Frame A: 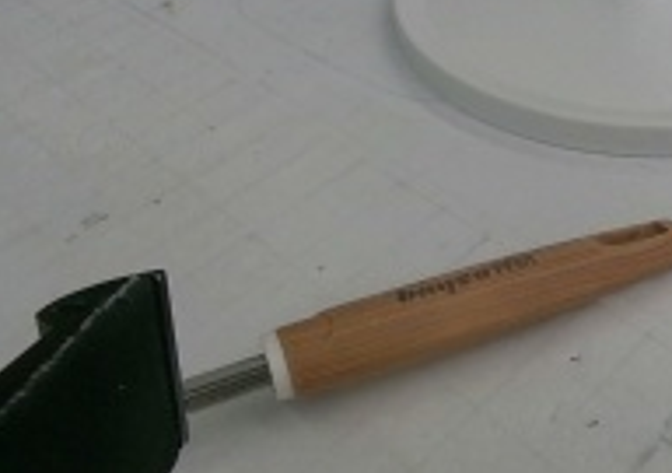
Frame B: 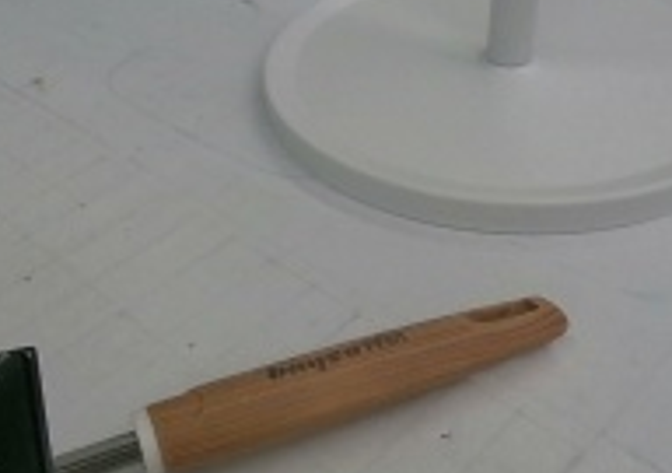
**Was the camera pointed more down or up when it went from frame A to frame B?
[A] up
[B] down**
A

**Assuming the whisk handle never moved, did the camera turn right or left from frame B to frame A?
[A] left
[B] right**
A

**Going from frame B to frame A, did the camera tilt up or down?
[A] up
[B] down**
B

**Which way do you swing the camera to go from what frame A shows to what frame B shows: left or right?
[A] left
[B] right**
B

